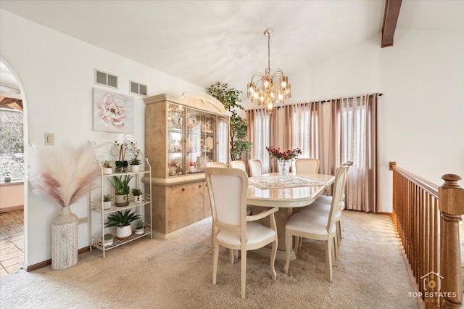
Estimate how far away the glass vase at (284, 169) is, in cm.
278.3
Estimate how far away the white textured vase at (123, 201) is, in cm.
262.5
